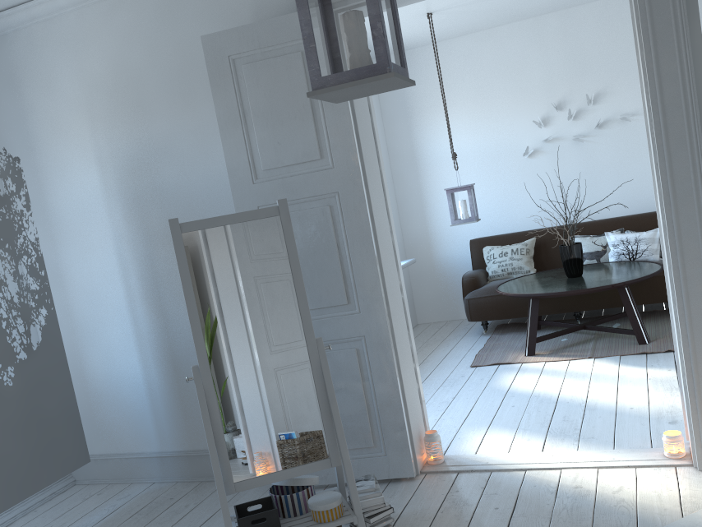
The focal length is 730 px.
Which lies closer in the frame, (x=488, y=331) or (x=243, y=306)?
(x=243, y=306)

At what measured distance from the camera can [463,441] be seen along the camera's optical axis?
407 cm

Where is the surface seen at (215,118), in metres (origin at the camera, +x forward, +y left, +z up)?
(3.84, 0.71, 0.76)

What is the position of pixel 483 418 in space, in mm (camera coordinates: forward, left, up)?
(4384, -803, -940)

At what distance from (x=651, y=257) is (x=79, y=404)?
15.6 ft

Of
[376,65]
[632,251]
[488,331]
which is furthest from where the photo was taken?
[488,331]

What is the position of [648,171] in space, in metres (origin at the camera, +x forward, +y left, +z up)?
(6.79, -2.76, 0.85)

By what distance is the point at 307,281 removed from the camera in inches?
142

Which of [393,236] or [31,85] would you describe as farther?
[31,85]

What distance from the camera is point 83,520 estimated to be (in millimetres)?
3896

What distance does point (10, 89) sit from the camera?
169 inches

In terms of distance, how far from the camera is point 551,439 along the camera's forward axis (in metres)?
3.86

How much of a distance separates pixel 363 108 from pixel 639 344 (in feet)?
9.93

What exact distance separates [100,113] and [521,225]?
4466 millimetres

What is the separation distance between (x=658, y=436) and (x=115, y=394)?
3047mm

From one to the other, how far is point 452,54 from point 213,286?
5.07m

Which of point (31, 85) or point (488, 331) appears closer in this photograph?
point (31, 85)

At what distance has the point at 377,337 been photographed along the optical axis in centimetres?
358

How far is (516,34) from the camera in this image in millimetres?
7038

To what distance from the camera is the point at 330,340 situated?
3.64m

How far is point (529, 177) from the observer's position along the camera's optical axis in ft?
23.6

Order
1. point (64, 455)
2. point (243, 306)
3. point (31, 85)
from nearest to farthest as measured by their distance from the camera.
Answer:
point (243, 306)
point (64, 455)
point (31, 85)

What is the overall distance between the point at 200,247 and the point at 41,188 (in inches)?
73.3
